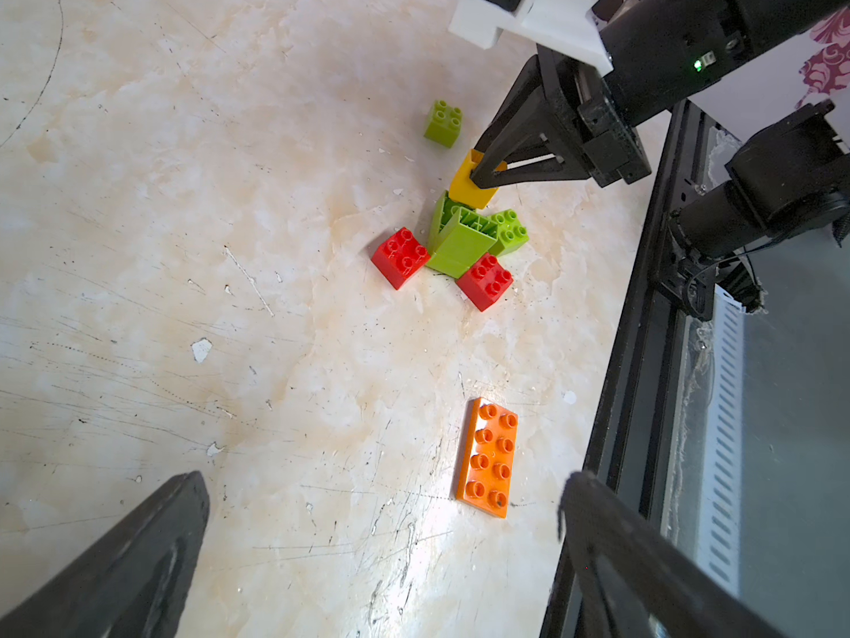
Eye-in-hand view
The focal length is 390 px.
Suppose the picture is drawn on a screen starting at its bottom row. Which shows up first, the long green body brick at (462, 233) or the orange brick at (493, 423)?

the orange brick

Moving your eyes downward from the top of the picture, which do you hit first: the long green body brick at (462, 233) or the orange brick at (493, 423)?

the long green body brick

